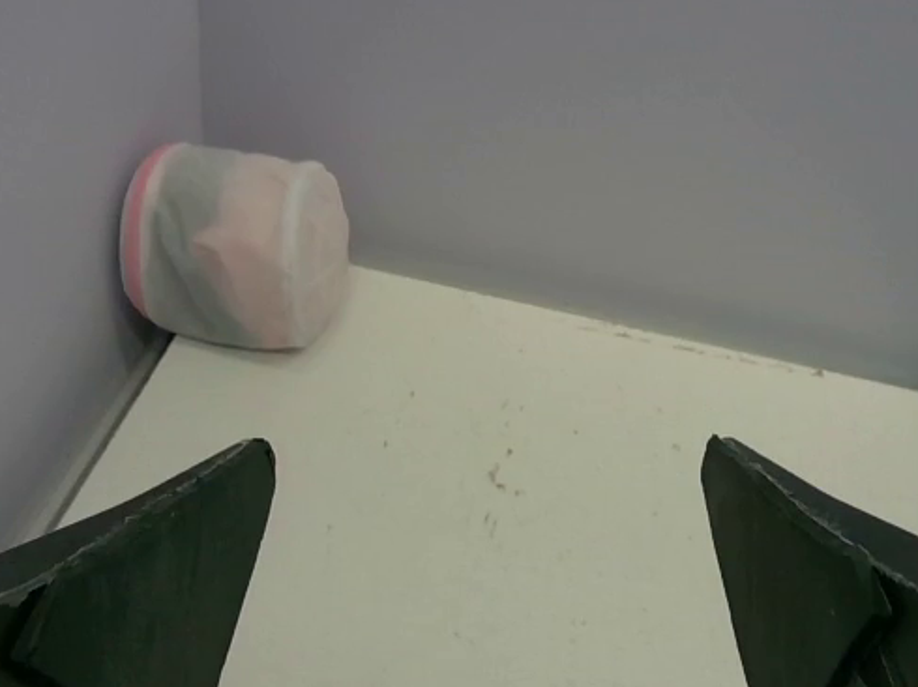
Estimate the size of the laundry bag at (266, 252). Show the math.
True size ≈ 19.2 cm
Opposite edges: (120, 232), (346, 264)
Size in pixels = √((346 - 120)² + (264 - 232)²) = 228 px
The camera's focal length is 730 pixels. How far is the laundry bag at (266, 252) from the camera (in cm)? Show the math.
Depth = focal length · true size / size in pixels = 730 · 19.2 / 228 = 61.5 cm
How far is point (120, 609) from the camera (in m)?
0.09
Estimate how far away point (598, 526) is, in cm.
60.3
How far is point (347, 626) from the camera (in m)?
0.49
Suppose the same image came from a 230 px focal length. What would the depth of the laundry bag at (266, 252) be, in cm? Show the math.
Depth = focal length · true size / size in pixels = 230 · 19.2 / 228 = 19.4 cm
